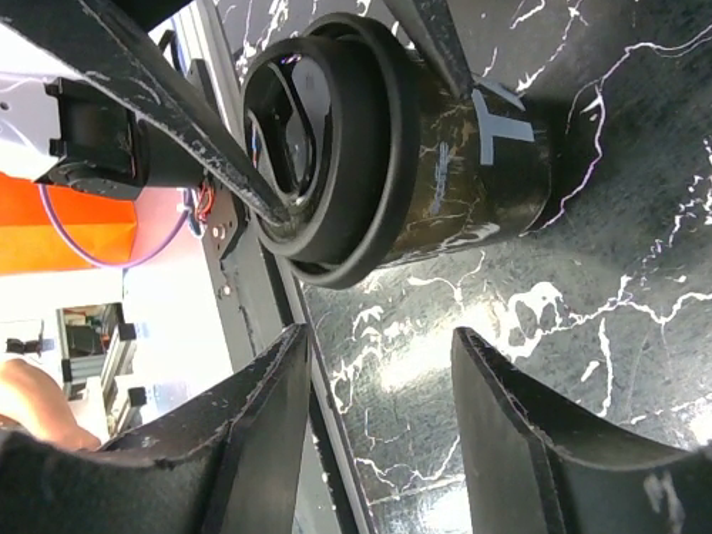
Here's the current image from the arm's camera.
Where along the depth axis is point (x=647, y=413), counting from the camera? 19.4 cm
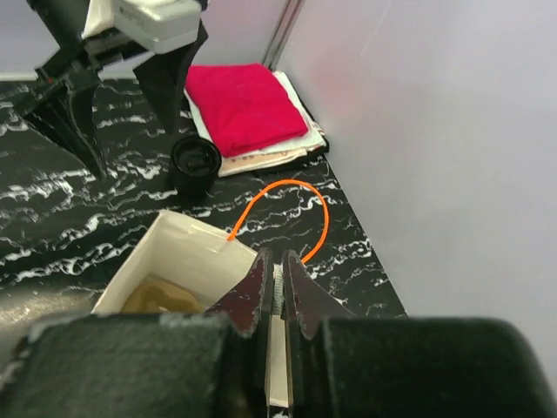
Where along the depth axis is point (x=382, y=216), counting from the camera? 72.8 cm
